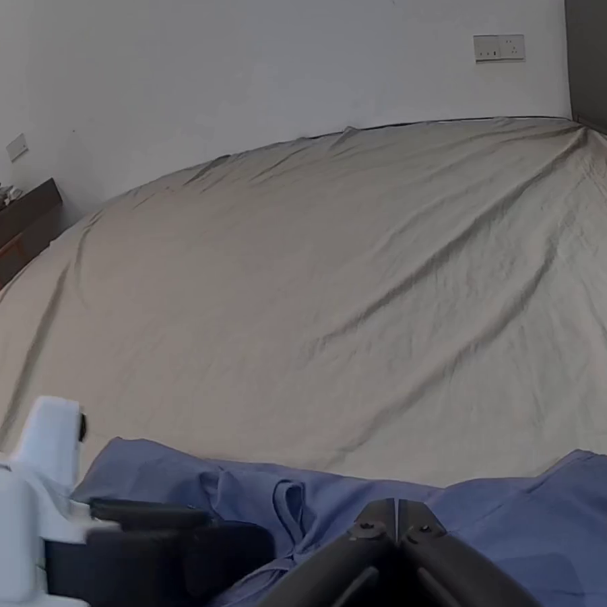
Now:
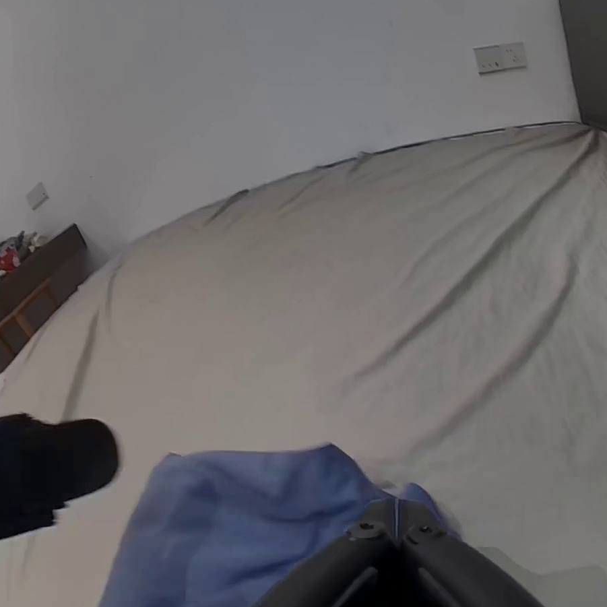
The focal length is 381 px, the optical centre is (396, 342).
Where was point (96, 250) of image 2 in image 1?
[71, 206]
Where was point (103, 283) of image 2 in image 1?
[75, 240]
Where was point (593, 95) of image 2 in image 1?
[586, 93]
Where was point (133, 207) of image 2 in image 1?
[112, 165]
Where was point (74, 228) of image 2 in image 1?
[51, 182]
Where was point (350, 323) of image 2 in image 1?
[322, 288]
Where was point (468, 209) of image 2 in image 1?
[450, 188]
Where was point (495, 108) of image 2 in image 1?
[487, 97]
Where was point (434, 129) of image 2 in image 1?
[424, 111]
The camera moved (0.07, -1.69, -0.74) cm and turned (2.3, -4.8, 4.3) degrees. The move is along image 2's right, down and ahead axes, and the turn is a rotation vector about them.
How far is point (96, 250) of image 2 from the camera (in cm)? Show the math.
Match in image 1: (71, 206)
Lens distortion: too large to triangulate
Depth ≈ 147.9 cm
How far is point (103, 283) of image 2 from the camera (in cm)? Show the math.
Match in image 1: (75, 240)
Lens distortion: too large to triangulate
Depth ≈ 103.4 cm
